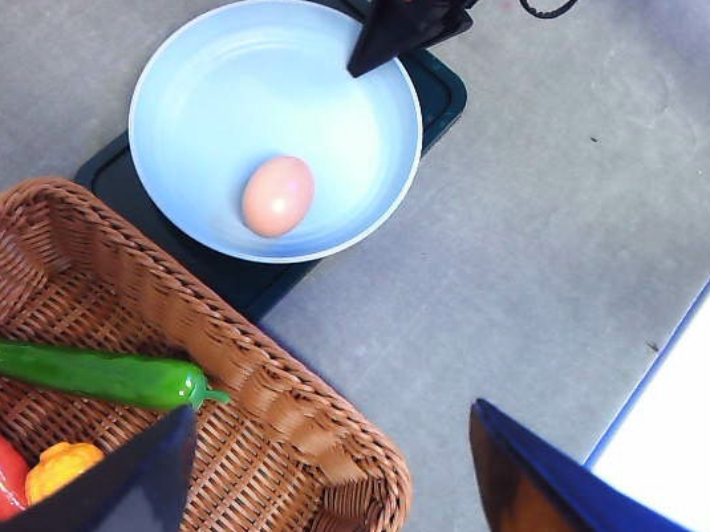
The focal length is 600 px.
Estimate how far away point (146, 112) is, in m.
0.424
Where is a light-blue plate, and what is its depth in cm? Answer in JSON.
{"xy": [232, 74], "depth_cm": 45.8}
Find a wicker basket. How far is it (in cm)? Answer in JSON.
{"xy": [297, 419], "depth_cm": 35.6}
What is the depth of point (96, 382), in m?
0.353
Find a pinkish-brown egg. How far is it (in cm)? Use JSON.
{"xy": [278, 197], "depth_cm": 39.4}
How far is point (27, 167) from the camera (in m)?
0.429
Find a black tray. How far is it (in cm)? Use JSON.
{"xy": [439, 89], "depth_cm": 47.3}
